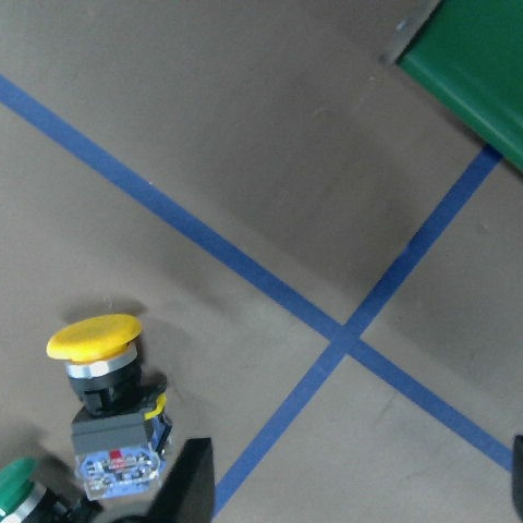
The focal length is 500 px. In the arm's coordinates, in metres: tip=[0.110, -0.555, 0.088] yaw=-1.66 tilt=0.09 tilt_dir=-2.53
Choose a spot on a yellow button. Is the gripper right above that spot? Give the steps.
Yellow button: at (97, 338)
Spot straight below the gripper: (340, 347)
Offset right in the image ~ -0.107 m
Offset up in the image ~ 0.017 m
Image right, in the arm's axes = (cos(yaw), sin(yaw)) = (cos(-1.66), sin(-1.66)) = (-0.089, -0.996)
Image up, in the arm's axes = (-sin(yaw), cos(yaw)) = (0.996, -0.089)
Move = offset right * image right + offset up * image up = -0.107 * (-0.089, -0.996) + 0.017 * (0.996, -0.089) = (0.026, 0.105) m
Goal = tip + move = (0.110, -0.555) + (0.026, 0.105) = (0.136, -0.450) m
Length of the move = sqrt(0.026**2 + 0.105**2) = 0.108 m
Lined up (within 0.02 m)? 0.108 >= 0.02, so no
